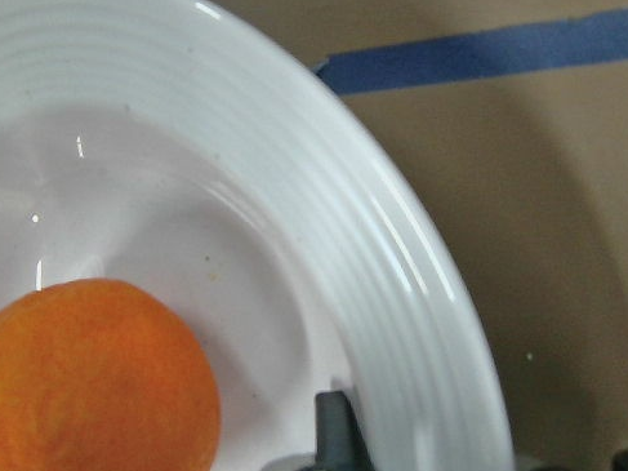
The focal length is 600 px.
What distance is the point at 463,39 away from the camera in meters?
0.127

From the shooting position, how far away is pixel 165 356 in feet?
0.494

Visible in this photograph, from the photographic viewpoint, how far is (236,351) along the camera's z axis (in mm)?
167

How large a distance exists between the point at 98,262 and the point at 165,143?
6.1cm

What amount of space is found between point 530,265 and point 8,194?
145 millimetres

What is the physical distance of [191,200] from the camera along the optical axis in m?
0.154

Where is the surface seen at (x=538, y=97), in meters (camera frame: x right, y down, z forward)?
(0.046, -0.028, 0.123)

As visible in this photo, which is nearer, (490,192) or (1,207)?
(490,192)

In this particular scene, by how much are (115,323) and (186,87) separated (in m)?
0.061

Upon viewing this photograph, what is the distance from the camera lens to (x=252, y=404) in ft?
0.553

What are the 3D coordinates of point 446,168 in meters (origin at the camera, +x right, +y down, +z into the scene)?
(0.030, -0.015, 0.135)

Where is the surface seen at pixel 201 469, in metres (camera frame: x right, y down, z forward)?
(-0.028, 0.059, 0.155)

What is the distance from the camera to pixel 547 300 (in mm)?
131

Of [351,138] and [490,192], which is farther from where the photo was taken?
[490,192]

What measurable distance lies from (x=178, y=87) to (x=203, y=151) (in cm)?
1.4

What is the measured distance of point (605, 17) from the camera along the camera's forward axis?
0.114 meters

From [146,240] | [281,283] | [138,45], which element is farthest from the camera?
[146,240]

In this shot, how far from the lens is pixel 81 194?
0.559 feet

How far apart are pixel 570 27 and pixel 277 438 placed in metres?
0.123

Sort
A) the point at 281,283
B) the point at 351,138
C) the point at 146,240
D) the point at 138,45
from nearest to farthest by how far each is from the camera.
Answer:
the point at 351,138, the point at 138,45, the point at 281,283, the point at 146,240

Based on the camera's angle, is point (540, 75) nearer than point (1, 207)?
Yes

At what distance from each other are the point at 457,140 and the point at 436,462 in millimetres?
67

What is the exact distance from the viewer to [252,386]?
167 mm
